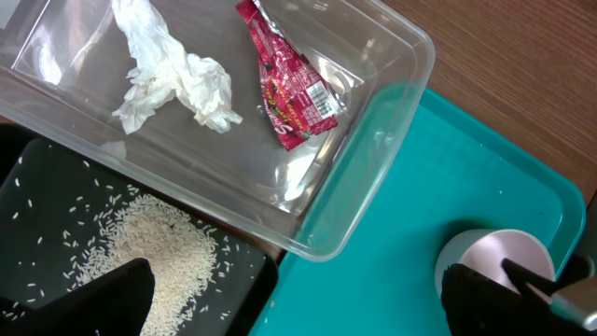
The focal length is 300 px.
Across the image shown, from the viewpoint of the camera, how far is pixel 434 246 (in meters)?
0.35

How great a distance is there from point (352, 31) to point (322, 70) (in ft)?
0.16

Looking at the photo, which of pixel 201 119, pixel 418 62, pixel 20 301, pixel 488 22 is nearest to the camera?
pixel 418 62

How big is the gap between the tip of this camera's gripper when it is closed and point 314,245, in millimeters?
139

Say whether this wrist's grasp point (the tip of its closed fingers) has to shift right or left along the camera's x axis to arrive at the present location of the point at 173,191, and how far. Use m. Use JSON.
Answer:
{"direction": "left", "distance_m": 0.083}

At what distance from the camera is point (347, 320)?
0.33 metres

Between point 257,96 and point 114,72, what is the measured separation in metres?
0.14

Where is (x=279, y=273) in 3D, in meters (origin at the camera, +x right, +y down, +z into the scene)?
(-0.021, 0.109, 0.317)

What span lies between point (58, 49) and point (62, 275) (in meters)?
0.21

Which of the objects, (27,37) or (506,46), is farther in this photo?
(506,46)

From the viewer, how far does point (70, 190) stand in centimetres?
28.4

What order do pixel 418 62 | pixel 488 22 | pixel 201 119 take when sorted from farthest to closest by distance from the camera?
1. pixel 488 22
2. pixel 201 119
3. pixel 418 62

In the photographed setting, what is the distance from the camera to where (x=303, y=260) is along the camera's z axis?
1.058 feet

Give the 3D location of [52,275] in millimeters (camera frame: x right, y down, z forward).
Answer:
(-235, 102, 286)

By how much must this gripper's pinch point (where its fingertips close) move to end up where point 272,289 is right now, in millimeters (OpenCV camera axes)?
(-27, 92, 220)

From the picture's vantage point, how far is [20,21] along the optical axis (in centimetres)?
26.5

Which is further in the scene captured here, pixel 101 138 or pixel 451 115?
pixel 451 115

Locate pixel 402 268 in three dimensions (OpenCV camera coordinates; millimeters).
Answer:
(117, 112, 341)

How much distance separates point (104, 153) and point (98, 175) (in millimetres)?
112

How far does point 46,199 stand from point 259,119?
21.4 cm

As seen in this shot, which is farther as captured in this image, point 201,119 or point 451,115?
point 451,115

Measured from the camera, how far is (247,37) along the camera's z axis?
0.30 m

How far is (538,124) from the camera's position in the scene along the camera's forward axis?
14.15 inches

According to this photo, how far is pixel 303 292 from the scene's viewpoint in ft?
1.06

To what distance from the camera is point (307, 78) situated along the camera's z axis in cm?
28.1

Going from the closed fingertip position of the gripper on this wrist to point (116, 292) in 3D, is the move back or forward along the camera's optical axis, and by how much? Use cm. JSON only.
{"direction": "back", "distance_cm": 1.9}

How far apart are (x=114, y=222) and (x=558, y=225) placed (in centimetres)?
50.2
